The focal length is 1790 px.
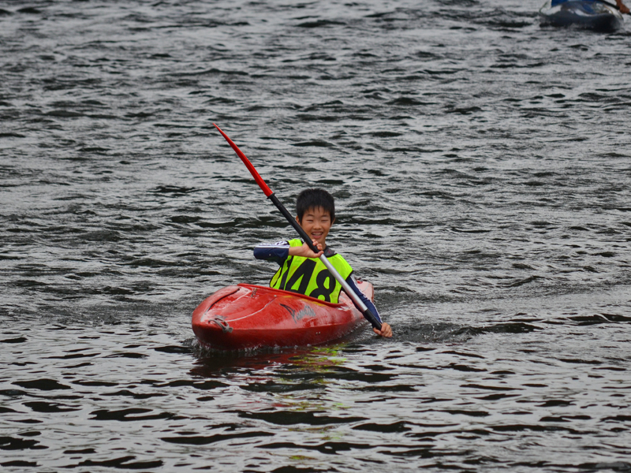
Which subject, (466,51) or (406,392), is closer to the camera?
(406,392)

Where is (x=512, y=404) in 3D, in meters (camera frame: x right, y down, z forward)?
(1.04, 0.89, 9.44)

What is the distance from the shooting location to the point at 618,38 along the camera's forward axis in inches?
1536

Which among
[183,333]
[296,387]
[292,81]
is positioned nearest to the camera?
[296,387]

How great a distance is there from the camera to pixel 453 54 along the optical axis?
3667cm

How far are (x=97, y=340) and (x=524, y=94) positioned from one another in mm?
19990

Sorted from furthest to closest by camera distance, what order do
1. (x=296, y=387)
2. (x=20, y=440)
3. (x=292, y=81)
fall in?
1. (x=292, y=81)
2. (x=296, y=387)
3. (x=20, y=440)

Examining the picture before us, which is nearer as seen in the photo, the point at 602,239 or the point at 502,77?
the point at 602,239

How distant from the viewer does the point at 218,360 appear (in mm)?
11153

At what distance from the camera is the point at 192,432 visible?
872 centimetres

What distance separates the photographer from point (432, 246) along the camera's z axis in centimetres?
1785

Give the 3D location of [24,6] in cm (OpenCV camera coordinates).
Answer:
(-746, -590, 4595)

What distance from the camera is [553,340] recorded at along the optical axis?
1196 centimetres

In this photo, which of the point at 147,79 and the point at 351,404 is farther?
the point at 147,79

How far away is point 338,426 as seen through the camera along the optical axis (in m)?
8.89

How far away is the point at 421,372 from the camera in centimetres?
1065

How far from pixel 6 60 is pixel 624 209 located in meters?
19.0

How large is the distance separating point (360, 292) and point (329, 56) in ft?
80.5

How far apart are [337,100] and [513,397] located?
2126 centimetres

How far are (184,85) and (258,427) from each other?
24280 millimetres

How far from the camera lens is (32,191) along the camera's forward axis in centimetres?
2145

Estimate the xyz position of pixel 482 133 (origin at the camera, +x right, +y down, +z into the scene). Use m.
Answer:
(2.51, -1.55, 26.92)

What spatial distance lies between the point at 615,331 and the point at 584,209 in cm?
781
